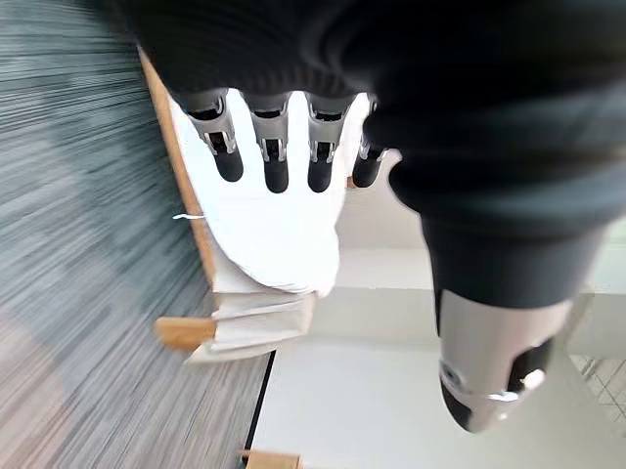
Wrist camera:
the spot at (210, 321) camera distance (cm): 102.7
distant one of the spot at (261, 200), the spot at (142, 442): spot at (142, 442)
the spot at (301, 315) camera depth (cm): 89.3
the spot at (504, 262) depth (cm): 6.4
d(the spot at (142, 442), the spot at (261, 200)) (cm): 79.8
distance camera to the spot at (280, 106) (cm): 12.2
lens-to-spot at (507, 286) distance (cm): 6.6
